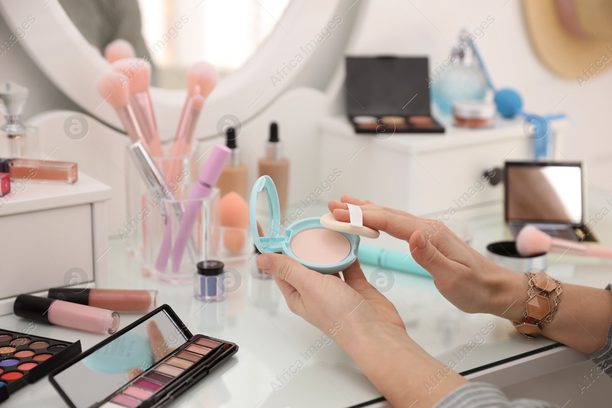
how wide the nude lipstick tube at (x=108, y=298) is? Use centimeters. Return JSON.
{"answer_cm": 1.7}

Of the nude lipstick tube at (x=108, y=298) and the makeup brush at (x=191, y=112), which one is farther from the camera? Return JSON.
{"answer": "makeup brush"}

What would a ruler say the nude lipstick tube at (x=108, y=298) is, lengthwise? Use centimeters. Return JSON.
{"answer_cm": 9.2}

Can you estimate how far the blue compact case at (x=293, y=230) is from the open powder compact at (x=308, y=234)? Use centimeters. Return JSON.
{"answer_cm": 1.3}

